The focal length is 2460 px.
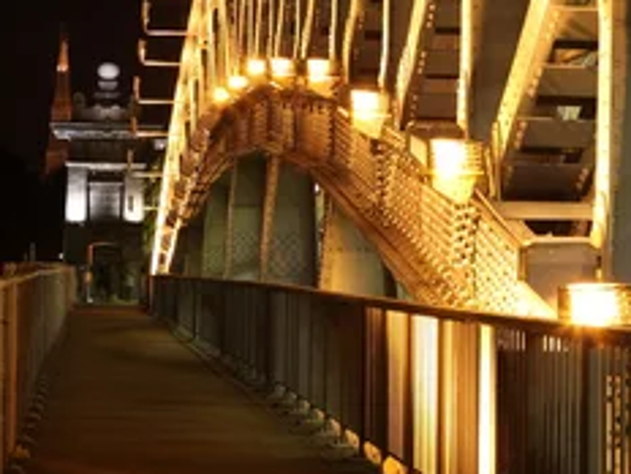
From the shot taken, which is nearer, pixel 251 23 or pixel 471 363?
pixel 471 363

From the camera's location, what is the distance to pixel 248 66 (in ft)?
128

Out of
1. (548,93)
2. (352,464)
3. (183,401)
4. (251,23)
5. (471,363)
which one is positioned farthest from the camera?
(251,23)

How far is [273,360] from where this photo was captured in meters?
27.5

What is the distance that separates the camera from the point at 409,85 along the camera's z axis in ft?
85.1

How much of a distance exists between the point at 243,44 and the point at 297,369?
70.6 feet

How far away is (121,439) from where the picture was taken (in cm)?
2109

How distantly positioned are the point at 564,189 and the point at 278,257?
32129 millimetres

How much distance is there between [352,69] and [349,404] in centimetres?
1095

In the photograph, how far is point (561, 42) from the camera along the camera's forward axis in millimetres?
21419

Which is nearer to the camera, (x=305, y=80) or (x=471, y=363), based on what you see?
(x=471, y=363)

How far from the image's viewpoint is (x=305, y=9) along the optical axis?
114ft

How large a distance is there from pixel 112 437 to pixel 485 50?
5411 millimetres

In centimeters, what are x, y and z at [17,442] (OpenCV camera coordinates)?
(-238, 164, 2002)

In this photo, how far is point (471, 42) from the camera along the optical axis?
23317mm

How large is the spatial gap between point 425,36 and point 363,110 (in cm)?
198

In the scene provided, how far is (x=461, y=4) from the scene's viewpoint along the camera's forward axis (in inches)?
994

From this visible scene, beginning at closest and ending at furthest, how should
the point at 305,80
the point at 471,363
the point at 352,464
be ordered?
the point at 471,363, the point at 352,464, the point at 305,80

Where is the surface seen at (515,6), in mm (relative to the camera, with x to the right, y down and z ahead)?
(1934, -2229, 23741)

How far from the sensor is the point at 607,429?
10.2 m

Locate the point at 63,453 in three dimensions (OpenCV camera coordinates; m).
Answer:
(-1.97, 1.70, 19.63)

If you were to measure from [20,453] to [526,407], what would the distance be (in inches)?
319

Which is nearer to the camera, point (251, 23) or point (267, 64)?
point (267, 64)
